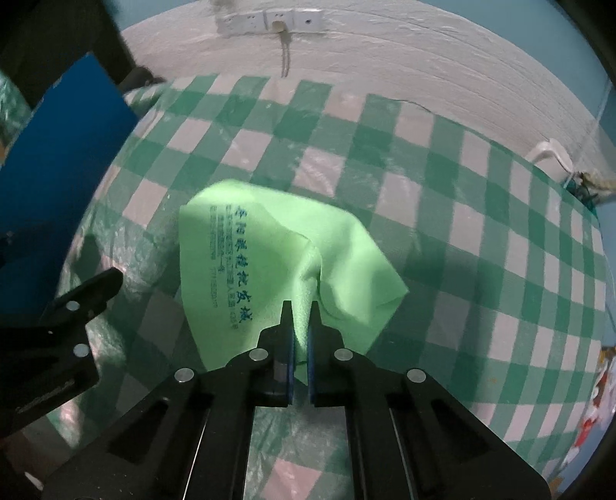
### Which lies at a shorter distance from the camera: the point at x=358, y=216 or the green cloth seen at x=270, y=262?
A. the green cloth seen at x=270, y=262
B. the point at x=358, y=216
A

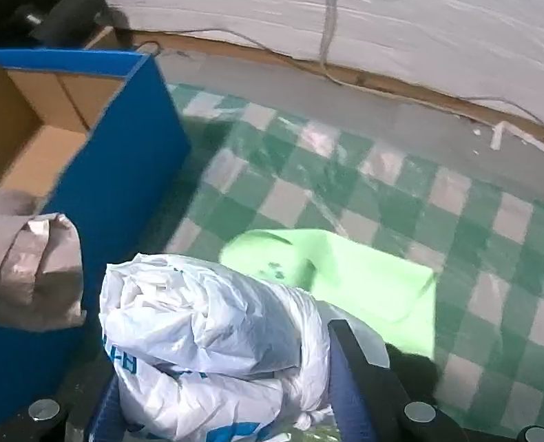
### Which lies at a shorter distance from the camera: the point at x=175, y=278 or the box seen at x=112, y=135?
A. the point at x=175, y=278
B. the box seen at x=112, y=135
A

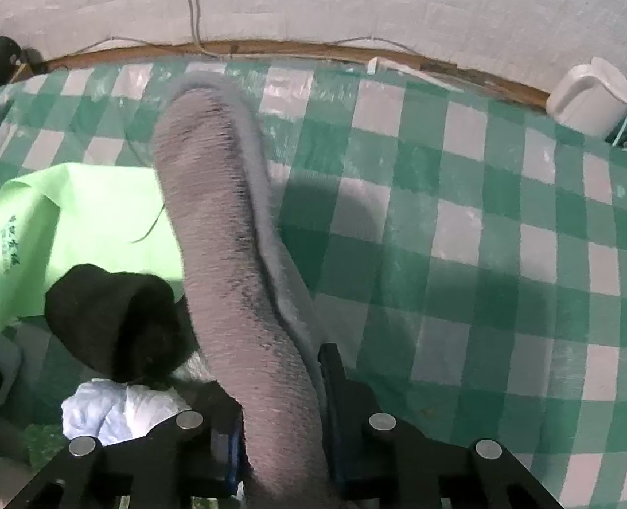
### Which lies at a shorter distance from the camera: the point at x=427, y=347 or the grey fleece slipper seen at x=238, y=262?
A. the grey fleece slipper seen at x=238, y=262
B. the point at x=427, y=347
A

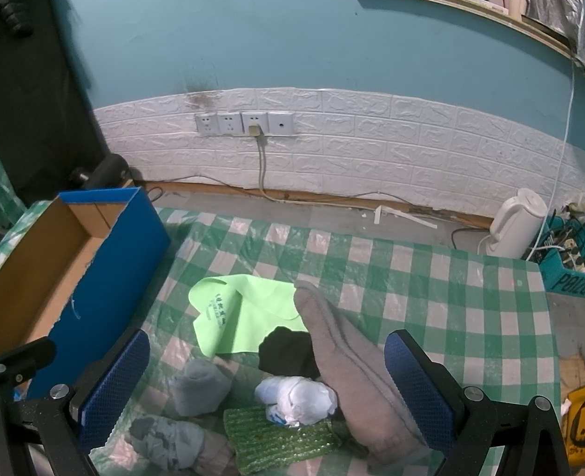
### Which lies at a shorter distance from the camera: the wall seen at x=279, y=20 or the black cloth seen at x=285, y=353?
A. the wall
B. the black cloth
B

